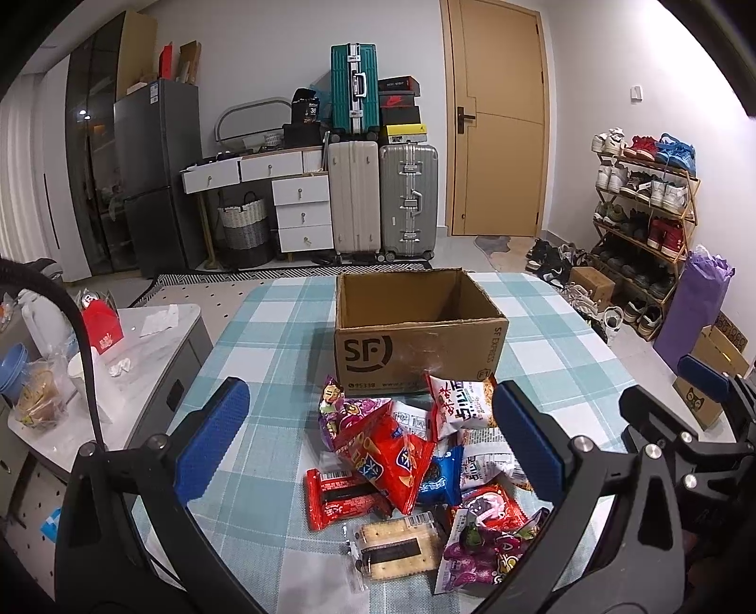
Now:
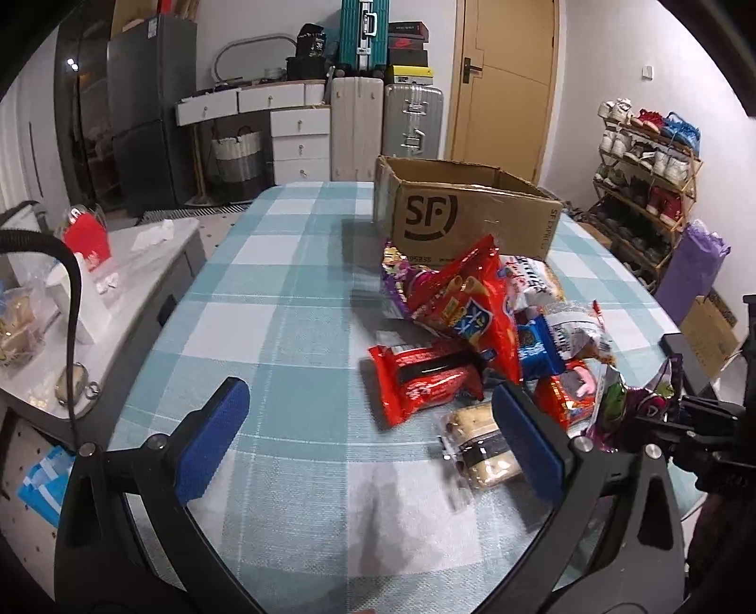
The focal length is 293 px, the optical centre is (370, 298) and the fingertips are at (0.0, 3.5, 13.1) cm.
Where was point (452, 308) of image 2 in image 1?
[356, 457]
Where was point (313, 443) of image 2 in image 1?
[263, 533]
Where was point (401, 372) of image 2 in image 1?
[324, 494]
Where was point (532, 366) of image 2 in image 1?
[434, 497]
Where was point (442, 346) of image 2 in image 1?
[359, 477]
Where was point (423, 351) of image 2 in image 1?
[342, 480]
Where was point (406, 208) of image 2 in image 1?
[344, 349]
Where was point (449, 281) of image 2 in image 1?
[357, 435]
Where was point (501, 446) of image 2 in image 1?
[394, 555]
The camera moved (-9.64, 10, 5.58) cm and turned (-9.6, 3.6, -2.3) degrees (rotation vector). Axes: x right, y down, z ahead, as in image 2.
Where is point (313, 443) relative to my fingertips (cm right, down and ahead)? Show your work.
Match in image 1: (263, 533)
Lens distortion: too large to triangulate
Depth by eye ≈ 19.7 cm
Right of the camera ≈ -4.3 cm
Down from the camera ≈ 10.9 cm
From the fingertips = (right, down, depth) - fingertips = (-4.3, 10.9, 19.7) - (0.0, 3.5, 13.1) = (-4.3, 7.4, 6.6) cm
If I closed now, would that point be between the fingertips? no
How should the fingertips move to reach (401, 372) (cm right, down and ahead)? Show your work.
Match in image 1: (324, 494)
Lens distortion: too large to triangulate
Depth by eye ≈ 21.7 cm
Right of the camera ≈ 2.4 cm
Down from the camera ≈ 5.6 cm
From the fingertips = (right, down, depth) - fingertips = (2.4, 5.6, 21.7) - (0.0, 3.5, 13.1) = (2.4, 2.1, 8.6) cm
If I closed now, would that point be between the fingertips? no
